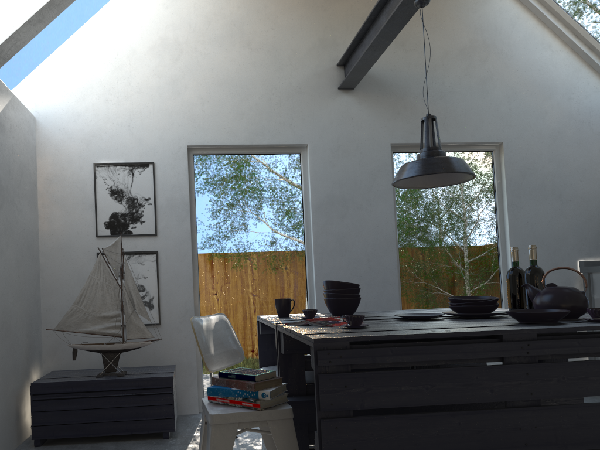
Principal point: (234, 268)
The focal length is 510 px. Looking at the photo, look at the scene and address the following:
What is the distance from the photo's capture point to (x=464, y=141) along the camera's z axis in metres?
4.29

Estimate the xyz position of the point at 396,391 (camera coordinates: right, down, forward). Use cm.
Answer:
(55, 43, 178)

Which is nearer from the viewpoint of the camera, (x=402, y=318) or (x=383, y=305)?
(x=402, y=318)

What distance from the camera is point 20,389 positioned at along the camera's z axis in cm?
341

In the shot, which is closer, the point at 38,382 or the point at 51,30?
the point at 38,382

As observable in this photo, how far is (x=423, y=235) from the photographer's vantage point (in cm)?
431

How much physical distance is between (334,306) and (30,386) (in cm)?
201

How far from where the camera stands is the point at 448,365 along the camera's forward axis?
3.35m

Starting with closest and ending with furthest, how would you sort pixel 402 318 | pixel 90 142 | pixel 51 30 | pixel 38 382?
pixel 402 318, pixel 38 382, pixel 90 142, pixel 51 30

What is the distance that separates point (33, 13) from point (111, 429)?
260cm

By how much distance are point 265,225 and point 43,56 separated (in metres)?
9.87

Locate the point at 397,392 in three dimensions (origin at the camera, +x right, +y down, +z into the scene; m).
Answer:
(0.55, 0.43, 1.78)

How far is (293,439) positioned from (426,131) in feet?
5.90

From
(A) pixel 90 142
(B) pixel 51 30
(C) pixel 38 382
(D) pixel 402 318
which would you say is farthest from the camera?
(B) pixel 51 30

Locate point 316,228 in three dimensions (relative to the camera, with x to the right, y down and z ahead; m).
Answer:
(0.65, -0.33, 4.16)

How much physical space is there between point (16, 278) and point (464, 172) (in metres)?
2.81

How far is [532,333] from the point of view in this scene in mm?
1840

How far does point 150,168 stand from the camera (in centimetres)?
405

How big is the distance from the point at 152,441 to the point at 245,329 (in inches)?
48.1

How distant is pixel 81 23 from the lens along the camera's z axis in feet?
38.1

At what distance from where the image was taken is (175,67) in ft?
13.5

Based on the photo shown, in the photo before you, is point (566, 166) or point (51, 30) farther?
point (51, 30)

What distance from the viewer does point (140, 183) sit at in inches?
159
